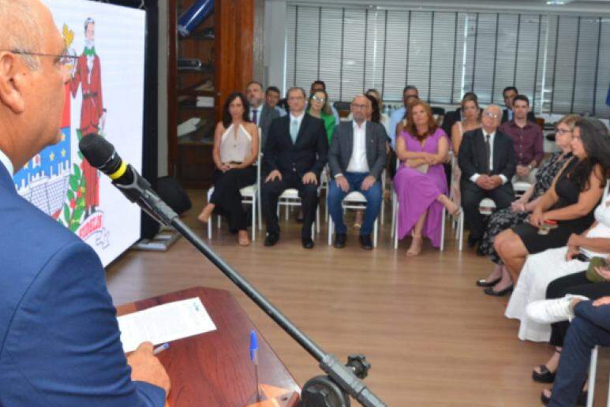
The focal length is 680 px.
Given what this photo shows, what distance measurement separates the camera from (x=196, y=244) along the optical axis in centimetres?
125

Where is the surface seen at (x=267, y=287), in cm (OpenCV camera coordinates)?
(-27, 60, 490)

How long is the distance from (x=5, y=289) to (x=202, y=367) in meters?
0.79

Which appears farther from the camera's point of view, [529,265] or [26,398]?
[529,265]

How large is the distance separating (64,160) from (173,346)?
2620mm

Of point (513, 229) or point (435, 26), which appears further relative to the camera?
point (435, 26)

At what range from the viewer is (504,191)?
5.89 metres

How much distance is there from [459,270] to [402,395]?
228cm

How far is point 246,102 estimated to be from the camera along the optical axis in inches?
267

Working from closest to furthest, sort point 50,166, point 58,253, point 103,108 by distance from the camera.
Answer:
point 58,253 < point 50,166 < point 103,108

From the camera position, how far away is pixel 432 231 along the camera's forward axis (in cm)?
607

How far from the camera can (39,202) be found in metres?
3.64

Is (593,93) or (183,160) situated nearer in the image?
(183,160)

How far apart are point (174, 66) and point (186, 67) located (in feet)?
0.49

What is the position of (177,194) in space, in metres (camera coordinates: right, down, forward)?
(-1.06, -0.08, 5.74)

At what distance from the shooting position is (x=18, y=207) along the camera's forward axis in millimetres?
896

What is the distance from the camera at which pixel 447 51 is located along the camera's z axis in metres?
11.3

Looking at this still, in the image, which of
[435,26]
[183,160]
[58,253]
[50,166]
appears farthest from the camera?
[435,26]

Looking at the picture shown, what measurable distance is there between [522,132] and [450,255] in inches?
66.5

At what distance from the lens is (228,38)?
7679 millimetres

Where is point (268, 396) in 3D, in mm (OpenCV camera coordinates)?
(-72, 388, 1395)

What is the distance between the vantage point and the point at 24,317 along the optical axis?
841mm

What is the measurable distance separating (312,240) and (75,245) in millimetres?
5218
